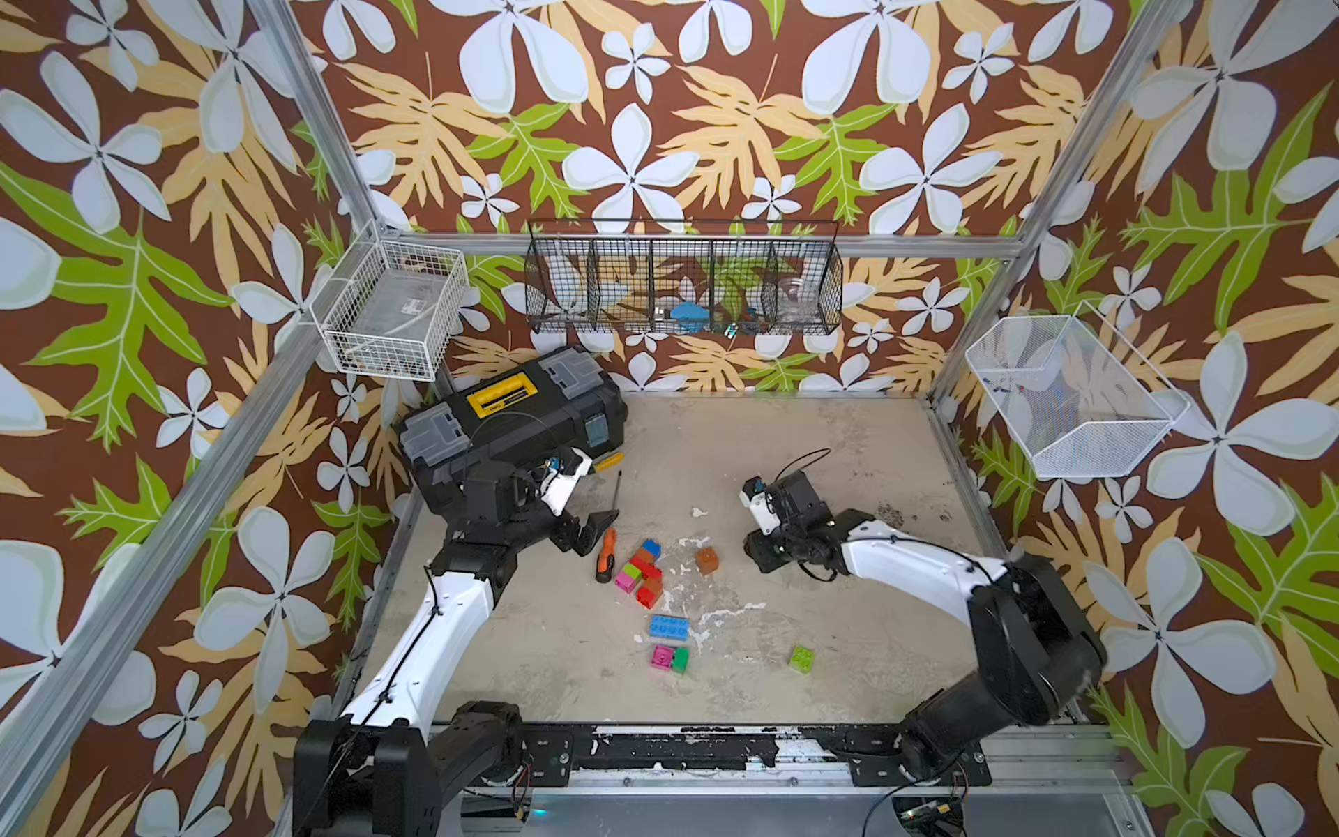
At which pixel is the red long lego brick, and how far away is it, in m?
(648, 569), 0.923 m
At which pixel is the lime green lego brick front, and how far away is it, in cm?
(803, 660), 83.7 cm
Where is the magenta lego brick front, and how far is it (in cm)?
(662, 658), 83.5 cm
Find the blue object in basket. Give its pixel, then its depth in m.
(691, 317), 0.961 m
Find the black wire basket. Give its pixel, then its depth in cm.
(717, 277), 98.7 cm
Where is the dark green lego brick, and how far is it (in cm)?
(680, 659), 83.5 cm
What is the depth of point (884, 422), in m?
1.201
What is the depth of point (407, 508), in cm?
108.7
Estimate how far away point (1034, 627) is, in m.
0.491
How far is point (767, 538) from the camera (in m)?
0.821
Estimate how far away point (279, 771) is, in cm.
71.5
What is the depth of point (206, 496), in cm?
56.2
